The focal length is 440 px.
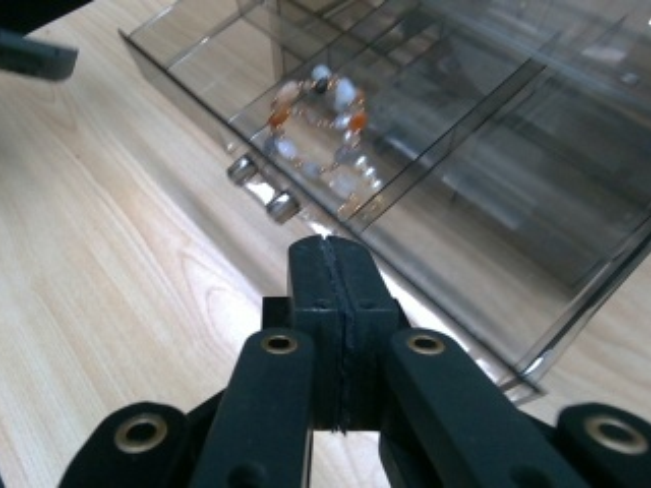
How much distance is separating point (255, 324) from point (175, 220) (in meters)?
0.084

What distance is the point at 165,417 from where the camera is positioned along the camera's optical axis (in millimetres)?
57

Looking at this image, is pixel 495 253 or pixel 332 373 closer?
pixel 332 373

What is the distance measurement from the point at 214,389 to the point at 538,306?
165mm

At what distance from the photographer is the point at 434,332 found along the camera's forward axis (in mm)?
76

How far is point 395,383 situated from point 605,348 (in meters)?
0.193

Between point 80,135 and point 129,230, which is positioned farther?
point 80,135

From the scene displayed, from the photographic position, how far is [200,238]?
9.91 inches

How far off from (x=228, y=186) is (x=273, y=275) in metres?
0.069

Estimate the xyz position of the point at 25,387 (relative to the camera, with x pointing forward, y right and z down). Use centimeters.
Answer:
(20.9, -15.1, 7.2)

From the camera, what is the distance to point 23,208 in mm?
264

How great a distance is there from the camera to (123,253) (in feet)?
0.810

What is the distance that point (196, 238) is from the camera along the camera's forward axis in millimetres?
252

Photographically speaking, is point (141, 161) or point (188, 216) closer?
point (188, 216)

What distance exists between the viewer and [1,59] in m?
0.205

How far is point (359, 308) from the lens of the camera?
0.078 meters

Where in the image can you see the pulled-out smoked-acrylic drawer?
[424,218]

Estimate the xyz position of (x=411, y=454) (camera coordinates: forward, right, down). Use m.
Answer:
(0.068, 0.013, 0.032)
